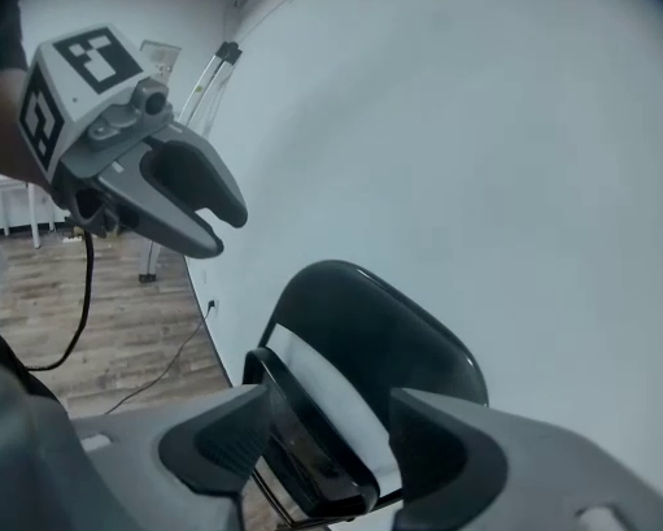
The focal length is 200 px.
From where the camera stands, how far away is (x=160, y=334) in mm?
923

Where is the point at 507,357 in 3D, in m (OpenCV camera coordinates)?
(0.217, 0.105, 0.174)

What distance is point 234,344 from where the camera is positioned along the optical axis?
74.6 cm

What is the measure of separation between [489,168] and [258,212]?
581 mm

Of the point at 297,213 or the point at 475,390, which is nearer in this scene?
the point at 475,390

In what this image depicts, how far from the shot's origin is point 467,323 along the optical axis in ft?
0.704

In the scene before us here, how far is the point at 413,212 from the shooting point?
271mm

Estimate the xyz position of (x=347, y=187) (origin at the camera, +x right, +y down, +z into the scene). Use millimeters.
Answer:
(29, -145, 356)

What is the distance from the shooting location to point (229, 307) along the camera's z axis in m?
0.774

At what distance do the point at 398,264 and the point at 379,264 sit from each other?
0.034 m

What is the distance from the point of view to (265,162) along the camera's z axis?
57.7cm

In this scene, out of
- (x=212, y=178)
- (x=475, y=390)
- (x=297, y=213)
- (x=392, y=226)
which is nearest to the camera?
(x=212, y=178)

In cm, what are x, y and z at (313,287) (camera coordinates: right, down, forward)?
(-3.4, 4.1, 36.7)

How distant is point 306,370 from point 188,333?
3.434 feet

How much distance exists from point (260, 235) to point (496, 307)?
592mm

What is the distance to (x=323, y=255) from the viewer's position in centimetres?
39.7

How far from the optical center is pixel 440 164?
0.791ft

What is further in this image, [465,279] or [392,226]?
[392,226]

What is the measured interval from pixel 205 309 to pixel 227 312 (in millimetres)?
431

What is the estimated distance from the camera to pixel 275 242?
52.4cm

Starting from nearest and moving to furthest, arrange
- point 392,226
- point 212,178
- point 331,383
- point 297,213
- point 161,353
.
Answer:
point 212,178
point 392,226
point 331,383
point 297,213
point 161,353

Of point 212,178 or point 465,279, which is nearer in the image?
point 212,178

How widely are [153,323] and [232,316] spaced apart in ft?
2.536
